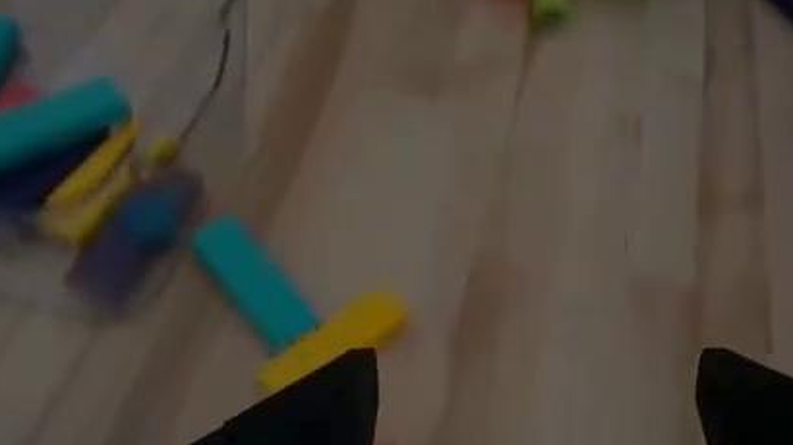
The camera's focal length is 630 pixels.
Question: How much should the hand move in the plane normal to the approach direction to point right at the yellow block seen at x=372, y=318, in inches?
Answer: Shift 2.7 inches left and 2.7 inches down.

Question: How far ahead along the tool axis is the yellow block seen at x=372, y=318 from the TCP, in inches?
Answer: The yellow block seen at x=372, y=318: 7.2 inches.

